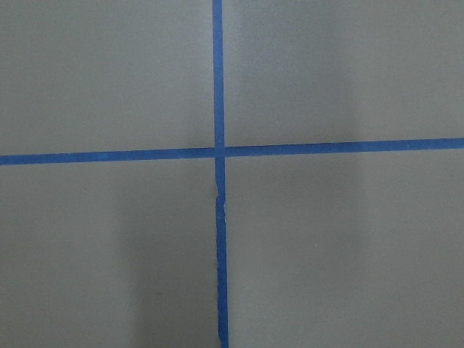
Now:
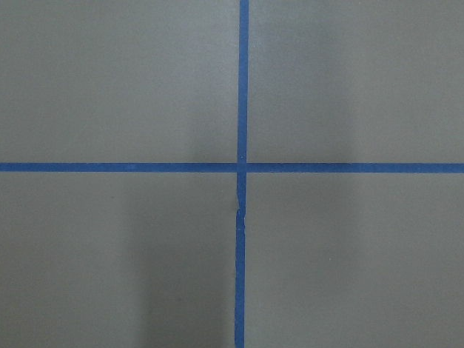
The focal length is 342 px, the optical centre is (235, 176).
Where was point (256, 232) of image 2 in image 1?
[237, 220]
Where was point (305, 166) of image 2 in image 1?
[287, 148]
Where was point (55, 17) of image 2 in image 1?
out of view
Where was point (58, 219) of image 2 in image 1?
[29, 214]
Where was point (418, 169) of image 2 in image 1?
[407, 147]
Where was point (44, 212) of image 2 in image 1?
[15, 207]
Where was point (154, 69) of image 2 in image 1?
[123, 51]
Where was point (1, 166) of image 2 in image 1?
out of view
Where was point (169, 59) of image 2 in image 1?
[138, 39]
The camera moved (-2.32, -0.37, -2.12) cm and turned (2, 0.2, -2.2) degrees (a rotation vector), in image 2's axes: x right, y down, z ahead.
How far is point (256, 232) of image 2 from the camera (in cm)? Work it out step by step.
Match in image 1: (237, 220)
Lens distortion: small
Without the rotation = (237, 220) rotated by (-2, -0.2, 2.2) degrees = (234, 232)
Shift in x = 234 - 256 = -22 px
Pixels from centre = 234 - 235 = -1 px
Depth = (focal length * move right - pixels from centre * move ahead) / shift = (342 * (-2.32) - (-1) * (-2.12)) / (-22) = (-793.44 - 2.12) / (-22) = -795.56 / (-22) = 36.2 cm
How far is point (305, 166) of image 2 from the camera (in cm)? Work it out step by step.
Match in image 1: (287, 148)
Lens distortion: small
Without the rotation = (287, 148) rotated by (-2, -0.2, 2.2) degrees = (286, 162)
Shift in x = 286 - 305 = -19 px
Pixels from centre = 286 - 235 = 51 px
Depth = (focal length * move right - pixels from centre * move ahead) / shift = (342 * (-2.32) - 51 * (-2.12)) / (-19) = (-793.44 - (-108.12)) / (-19) = -685.32 / (-19) = 36.1 cm
